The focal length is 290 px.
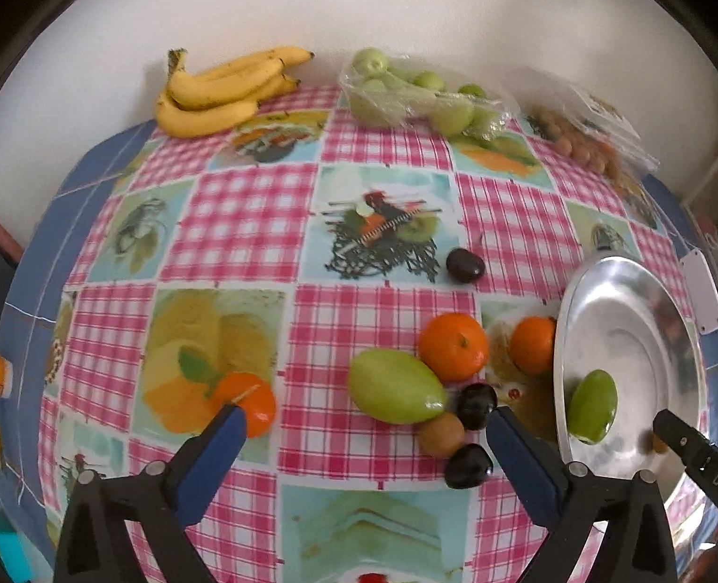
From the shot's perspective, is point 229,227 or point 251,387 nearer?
point 251,387

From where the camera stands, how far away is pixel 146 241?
22.3 centimetres

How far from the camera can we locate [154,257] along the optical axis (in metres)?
0.21

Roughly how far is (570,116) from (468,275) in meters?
0.27

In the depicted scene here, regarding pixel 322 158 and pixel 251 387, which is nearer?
pixel 251 387

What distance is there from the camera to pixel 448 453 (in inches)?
5.26

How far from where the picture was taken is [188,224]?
0.747ft

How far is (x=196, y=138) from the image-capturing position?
0.990 ft

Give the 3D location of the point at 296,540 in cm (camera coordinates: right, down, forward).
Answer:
(-3.9, 14.8, 12.3)

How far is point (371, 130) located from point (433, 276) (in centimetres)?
18.8

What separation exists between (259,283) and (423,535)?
7.91 inches

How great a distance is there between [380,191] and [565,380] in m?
0.21

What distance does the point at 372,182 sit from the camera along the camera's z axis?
0.792 feet

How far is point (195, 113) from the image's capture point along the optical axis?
0.28 metres

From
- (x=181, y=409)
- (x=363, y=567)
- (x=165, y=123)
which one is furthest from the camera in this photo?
(x=165, y=123)

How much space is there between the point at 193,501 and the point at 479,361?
147 mm

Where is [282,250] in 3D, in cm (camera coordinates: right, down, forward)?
(-5.7, -3.1, 21.1)

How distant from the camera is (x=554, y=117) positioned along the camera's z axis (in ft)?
0.99

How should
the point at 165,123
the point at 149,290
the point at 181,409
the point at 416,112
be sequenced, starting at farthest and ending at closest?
the point at 165,123 > the point at 416,112 > the point at 149,290 > the point at 181,409

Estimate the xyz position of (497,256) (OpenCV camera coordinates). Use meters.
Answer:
(0.110, -0.030, 0.211)

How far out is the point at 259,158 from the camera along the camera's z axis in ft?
0.86

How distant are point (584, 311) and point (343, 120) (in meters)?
0.31

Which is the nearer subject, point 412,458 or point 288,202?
point 412,458
